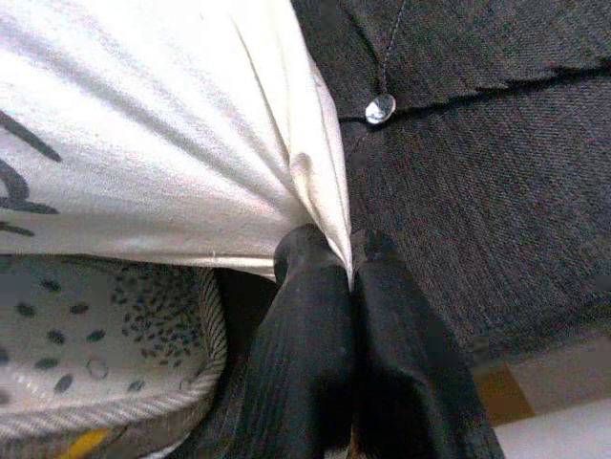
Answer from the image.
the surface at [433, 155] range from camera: 170 millimetres
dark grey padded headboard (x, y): [477, 172]
